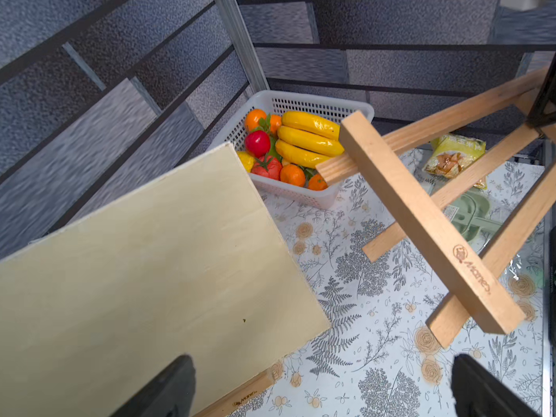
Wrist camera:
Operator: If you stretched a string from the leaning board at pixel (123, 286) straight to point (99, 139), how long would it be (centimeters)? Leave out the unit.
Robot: 33.0
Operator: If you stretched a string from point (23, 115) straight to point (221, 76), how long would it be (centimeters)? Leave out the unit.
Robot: 40.2
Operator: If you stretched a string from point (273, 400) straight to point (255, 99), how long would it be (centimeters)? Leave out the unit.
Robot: 65.0
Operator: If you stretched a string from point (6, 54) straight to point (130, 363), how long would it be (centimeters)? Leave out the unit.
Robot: 42.7
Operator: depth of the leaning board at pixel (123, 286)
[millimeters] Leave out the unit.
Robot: 320
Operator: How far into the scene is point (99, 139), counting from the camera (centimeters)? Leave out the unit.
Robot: 54.0
